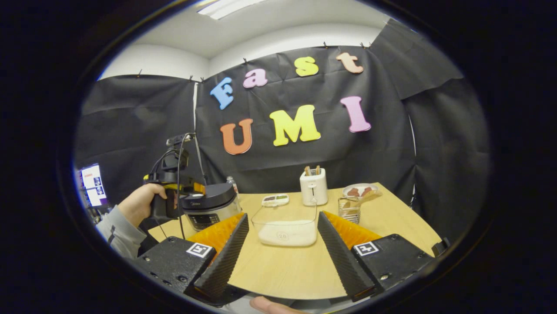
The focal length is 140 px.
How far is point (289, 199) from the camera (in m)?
0.809
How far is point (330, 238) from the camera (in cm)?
10.3
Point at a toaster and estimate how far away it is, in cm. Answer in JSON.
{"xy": [313, 187], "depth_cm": 63.8}
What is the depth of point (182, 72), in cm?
111.5
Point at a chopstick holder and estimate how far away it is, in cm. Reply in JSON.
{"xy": [349, 209], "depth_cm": 39.7}
